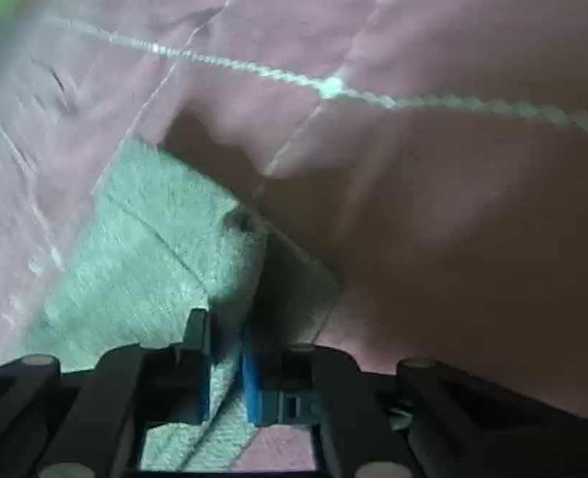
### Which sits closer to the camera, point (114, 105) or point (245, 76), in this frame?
point (245, 76)

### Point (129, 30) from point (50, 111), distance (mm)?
about 126 millimeters

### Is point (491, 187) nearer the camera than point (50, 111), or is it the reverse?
point (491, 187)

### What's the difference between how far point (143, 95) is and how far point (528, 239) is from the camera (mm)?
about 190 millimeters

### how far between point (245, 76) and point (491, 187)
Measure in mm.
about 137 millimeters

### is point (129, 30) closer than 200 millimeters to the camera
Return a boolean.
false

